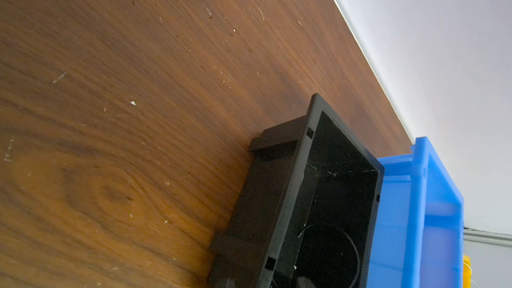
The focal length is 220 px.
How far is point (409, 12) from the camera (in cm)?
35.2
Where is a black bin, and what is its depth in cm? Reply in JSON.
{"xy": [304, 216], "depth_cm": 26.1}
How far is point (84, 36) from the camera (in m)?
0.15
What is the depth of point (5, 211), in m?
0.12
